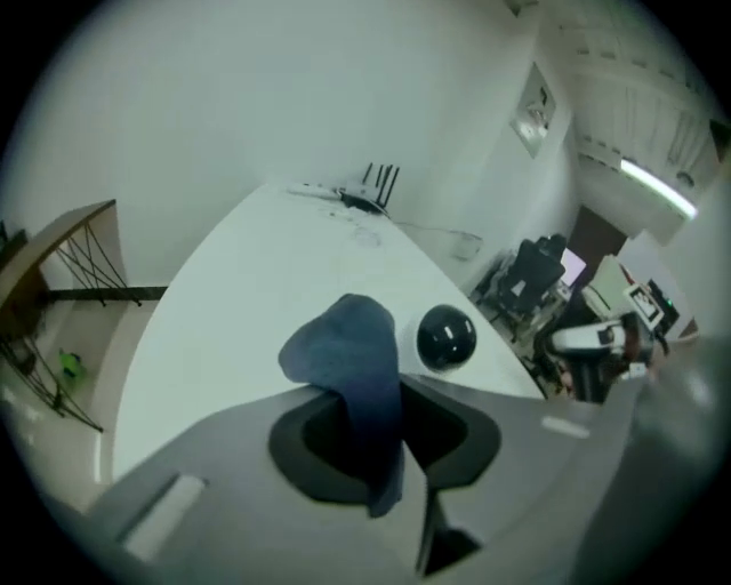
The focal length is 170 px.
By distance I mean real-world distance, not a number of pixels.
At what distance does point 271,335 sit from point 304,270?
0.148 m

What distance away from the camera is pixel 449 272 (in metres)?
1.355

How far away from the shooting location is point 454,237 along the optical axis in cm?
110.7

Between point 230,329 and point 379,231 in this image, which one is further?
point 379,231

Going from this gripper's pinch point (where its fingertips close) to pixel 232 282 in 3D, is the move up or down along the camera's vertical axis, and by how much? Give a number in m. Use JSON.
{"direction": "up", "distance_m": 0.066}

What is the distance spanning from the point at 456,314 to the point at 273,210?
0.577 m

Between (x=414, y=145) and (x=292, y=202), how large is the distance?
2.602 ft

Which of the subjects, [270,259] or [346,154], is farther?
[346,154]

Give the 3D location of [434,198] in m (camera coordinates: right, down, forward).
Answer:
(0.453, -0.664, 1.104)

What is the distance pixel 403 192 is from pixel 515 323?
1.937m

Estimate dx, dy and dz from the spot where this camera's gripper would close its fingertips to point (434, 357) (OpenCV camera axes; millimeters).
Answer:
(46, 3, 27)

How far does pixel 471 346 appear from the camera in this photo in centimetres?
13.5

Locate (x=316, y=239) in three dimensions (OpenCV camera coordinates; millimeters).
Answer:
(-136, -130, 411)

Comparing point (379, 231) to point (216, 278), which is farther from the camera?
point (379, 231)

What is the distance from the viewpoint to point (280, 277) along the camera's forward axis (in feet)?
0.899

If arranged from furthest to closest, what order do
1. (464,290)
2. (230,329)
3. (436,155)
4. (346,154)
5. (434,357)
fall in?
(464,290) > (436,155) > (346,154) > (230,329) > (434,357)

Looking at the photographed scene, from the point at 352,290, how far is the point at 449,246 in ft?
3.563

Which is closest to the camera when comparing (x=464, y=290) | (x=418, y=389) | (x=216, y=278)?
(x=418, y=389)

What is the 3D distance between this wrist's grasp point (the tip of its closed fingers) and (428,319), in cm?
6.2

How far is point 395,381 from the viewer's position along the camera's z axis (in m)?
0.085

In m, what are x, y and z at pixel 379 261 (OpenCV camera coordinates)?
(0.021, -0.075, 0.424)

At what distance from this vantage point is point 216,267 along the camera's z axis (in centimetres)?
23.6

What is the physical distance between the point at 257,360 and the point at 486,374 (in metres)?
0.341

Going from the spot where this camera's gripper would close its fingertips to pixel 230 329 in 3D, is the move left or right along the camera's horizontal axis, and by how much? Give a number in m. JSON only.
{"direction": "left", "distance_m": 0.183}

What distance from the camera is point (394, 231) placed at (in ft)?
2.142

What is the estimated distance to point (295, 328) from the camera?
0.702ft

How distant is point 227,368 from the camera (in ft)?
0.472
